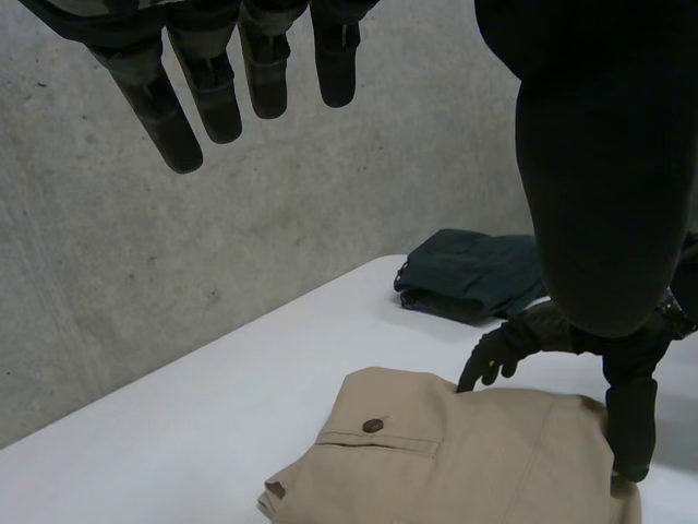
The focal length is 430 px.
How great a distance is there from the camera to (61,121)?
563 mm

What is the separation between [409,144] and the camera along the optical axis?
1.077 m

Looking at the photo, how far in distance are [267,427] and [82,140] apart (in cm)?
46.0

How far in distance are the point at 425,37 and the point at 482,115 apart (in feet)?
1.079

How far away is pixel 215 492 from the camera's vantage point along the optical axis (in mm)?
381

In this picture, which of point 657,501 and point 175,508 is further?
point 175,508

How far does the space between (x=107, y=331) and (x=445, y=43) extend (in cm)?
107.5

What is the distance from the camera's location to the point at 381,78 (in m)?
0.987

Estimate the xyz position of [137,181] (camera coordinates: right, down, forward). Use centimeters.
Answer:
(-31.6, -12.5, 63.5)

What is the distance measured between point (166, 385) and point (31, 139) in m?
0.369

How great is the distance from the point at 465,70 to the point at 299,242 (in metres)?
0.772

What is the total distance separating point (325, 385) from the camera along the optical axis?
51.3 cm

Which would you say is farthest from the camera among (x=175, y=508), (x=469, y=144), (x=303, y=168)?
(x=469, y=144)

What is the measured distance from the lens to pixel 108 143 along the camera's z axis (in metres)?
0.604

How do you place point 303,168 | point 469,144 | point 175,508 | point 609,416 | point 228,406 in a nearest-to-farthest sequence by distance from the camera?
point 609,416 → point 175,508 → point 228,406 → point 303,168 → point 469,144

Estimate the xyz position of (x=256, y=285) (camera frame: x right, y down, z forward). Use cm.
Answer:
(-17.2, 3.7, 79.2)

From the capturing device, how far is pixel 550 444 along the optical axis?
0.277 metres

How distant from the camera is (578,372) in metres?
0.437

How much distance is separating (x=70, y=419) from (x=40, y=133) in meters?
0.380

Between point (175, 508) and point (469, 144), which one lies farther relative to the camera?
point (469, 144)

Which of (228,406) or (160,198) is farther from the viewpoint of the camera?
(160,198)

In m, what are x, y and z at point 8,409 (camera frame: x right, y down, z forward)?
(-0.437, 0.184, 0.543)

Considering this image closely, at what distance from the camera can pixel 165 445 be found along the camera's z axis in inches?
18.28
